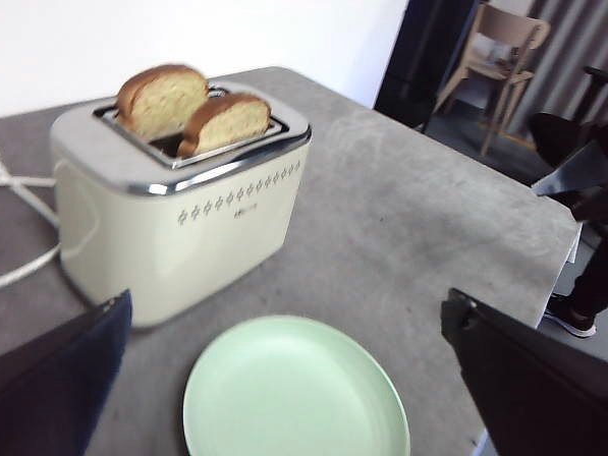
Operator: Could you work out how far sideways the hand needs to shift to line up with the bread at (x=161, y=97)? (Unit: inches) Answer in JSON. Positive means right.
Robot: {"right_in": -4.8}
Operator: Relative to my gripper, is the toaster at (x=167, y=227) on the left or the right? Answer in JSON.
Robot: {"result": "left"}
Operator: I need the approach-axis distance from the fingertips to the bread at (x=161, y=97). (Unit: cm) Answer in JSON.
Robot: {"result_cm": 34.0}
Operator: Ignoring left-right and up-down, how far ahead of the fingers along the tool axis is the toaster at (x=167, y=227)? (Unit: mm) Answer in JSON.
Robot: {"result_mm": 243}
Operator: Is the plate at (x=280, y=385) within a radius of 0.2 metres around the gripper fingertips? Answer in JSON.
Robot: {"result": false}
